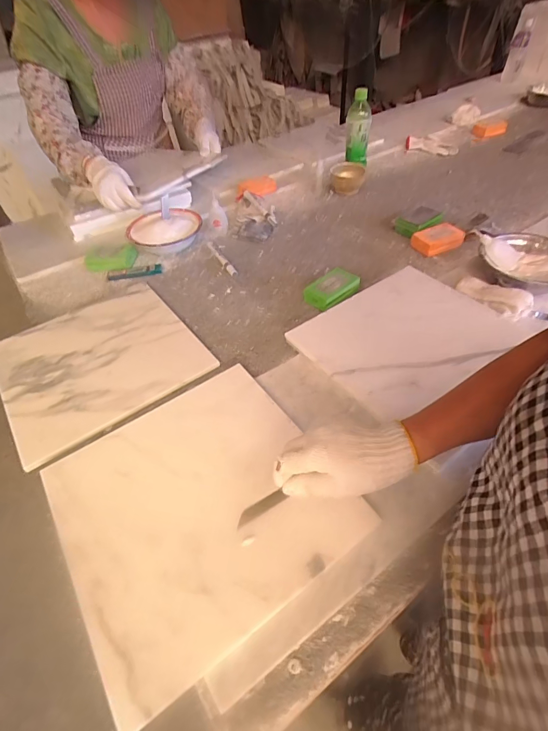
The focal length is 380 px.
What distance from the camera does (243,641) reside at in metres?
0.359

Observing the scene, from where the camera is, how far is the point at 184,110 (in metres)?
1.120

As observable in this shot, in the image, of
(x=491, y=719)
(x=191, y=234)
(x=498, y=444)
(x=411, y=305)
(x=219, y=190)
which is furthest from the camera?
(x=219, y=190)

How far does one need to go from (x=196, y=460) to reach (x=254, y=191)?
0.782m

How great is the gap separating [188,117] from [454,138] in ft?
2.818

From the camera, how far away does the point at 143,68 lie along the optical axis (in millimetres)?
1029

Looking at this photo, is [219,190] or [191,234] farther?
[219,190]

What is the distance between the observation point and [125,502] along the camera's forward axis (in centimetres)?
45.4

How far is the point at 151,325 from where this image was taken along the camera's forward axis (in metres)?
0.678

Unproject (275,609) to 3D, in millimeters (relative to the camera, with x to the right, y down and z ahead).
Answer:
(2, 239, 371)

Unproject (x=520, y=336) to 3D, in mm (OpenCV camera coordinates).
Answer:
(374, -44, 576)

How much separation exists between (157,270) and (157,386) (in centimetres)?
32.8

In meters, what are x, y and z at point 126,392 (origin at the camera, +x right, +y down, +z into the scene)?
(-0.226, 0.042, 0.579)

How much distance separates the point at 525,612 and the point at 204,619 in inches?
11.45

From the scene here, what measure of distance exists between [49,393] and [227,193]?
0.730 metres

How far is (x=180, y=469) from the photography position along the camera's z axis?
0.481 metres

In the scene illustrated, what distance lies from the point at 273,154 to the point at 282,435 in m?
1.069

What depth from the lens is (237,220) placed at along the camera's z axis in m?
0.935

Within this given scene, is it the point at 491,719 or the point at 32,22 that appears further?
the point at 32,22

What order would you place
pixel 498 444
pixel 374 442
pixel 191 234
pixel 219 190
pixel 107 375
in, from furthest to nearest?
1. pixel 219 190
2. pixel 191 234
3. pixel 107 375
4. pixel 374 442
5. pixel 498 444

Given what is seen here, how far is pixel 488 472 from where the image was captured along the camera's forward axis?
0.287 meters

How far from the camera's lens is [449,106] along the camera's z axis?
137.5cm

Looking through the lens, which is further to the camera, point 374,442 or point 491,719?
point 374,442
